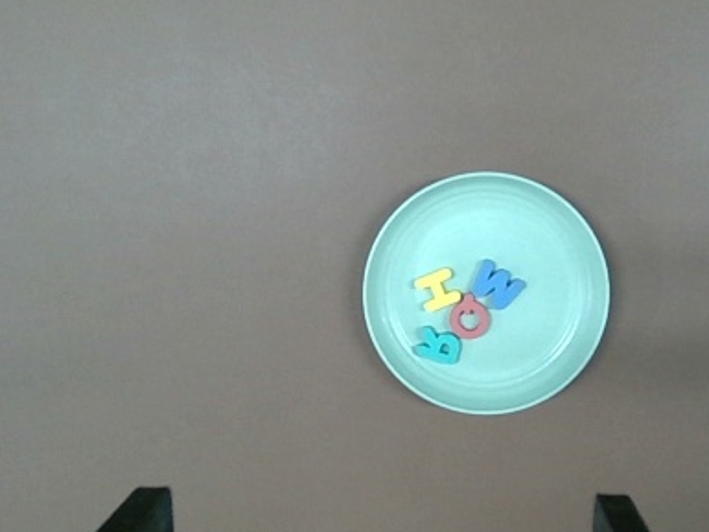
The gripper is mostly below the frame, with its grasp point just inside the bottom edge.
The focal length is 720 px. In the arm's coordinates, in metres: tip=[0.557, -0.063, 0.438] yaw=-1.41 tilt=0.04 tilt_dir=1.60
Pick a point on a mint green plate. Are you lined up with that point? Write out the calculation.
Mint green plate: pixel (466, 219)
Where the gripper would land: (440, 291)
Error right in the image ≈ 0.024 m
Error up in the image ≈ 0.060 m
Image right, in the arm's axes = (cos(yaw), sin(yaw)) = (cos(-1.41), sin(-1.41)) = (0.160, -0.987)
Image up, in the arm's axes = (-sin(yaw), cos(yaw)) = (0.987, 0.160)
Move = error right · image right + error up · image up = 0.024 · (0.160, -0.987) + 0.060 · (0.987, 0.160) = (0.063, -0.014) m
Target = tip + move = (0.557, -0.063) + (0.063, -0.014) = (0.620, -0.077) m
Distance to move = √(0.063² + (-0.014)²) = 0.065 m
Lined up (within 0.02 m)? 0.065 ≥ 0.02, so no
